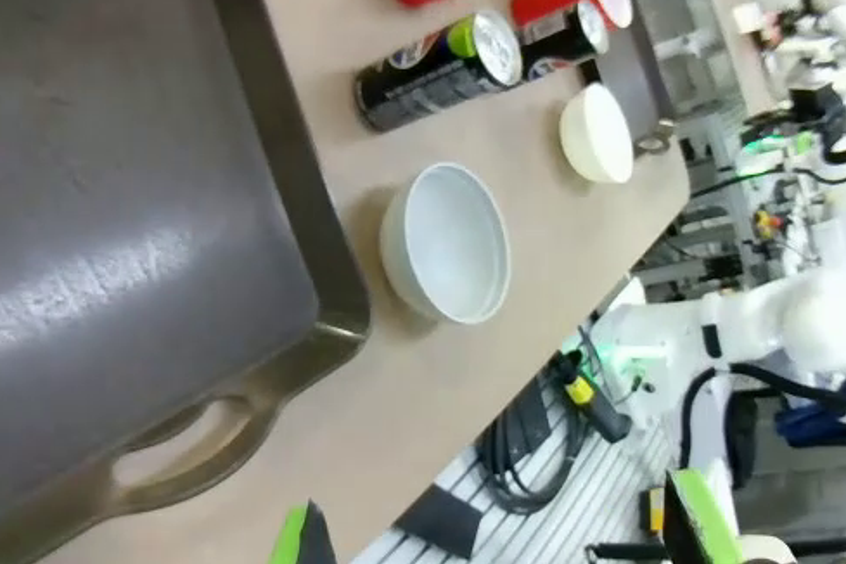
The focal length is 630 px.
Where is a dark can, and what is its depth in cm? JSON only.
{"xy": [467, 61], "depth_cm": 37.4}
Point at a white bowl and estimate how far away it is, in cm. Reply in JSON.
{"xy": [443, 236], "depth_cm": 47.0}
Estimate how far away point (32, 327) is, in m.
0.234
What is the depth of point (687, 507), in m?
0.108
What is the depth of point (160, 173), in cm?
30.1
